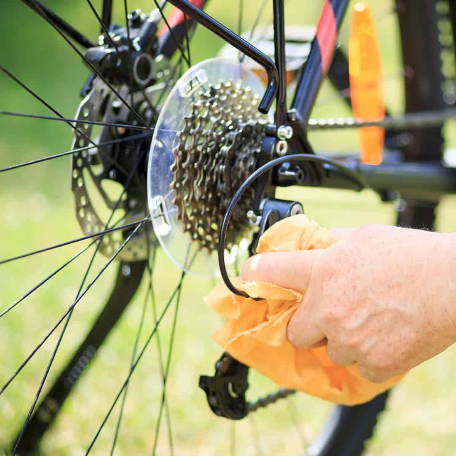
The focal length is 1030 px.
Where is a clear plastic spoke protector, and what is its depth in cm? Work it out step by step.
Location: (165, 158)
Edges: (178, 265), (199, 62)
Span in pixels = sqrt((199 - 178)**2 + (265 - 62)**2) = 204 px
Real span ~ 14.7 cm
Distance from the camera = focal length * real span / span in pixels = 1030 * 14.7 / 204 = 74.2 cm
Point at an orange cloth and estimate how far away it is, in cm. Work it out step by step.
Location: (272, 322)
Edges: (260, 238), (327, 400)
Span in pixels = sqrt((327 - 260)**2 + (400 - 238)**2) = 175 px
Real span ~ 12.6 cm
Distance from the camera = focal length * real span / span in pixels = 1030 * 12.6 / 175 = 74.2 cm
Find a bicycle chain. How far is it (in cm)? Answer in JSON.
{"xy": [404, 119], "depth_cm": 103.5}
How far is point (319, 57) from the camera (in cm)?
84.3
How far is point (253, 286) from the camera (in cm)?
71.8
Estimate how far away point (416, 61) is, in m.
1.111
